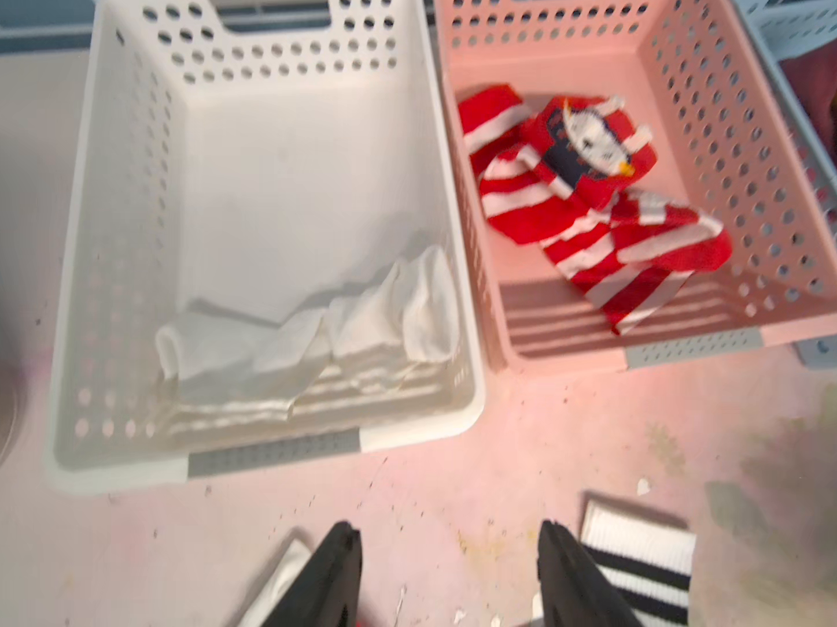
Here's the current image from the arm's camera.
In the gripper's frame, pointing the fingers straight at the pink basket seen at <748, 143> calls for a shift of 0.209m to the right and 0.060m up.
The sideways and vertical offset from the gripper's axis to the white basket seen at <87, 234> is 0.202m to the left and 0.023m up.
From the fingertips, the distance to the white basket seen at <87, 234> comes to 0.252m.
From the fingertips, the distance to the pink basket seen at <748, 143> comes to 0.315m.
